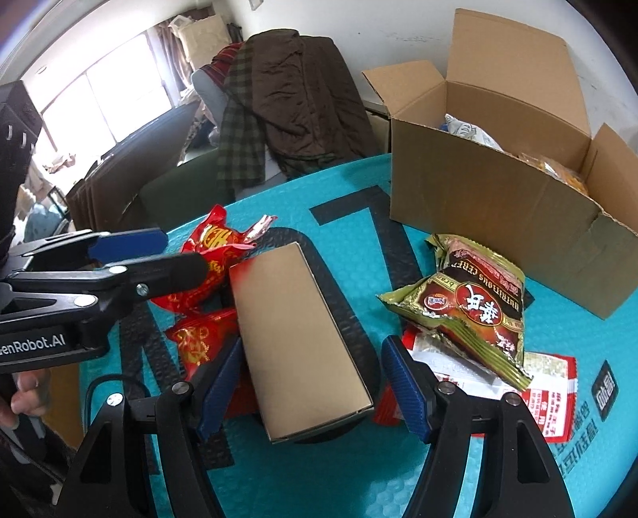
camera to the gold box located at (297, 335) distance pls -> about 0.106m
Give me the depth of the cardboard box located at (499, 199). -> about 0.113m
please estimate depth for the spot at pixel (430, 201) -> about 0.154m
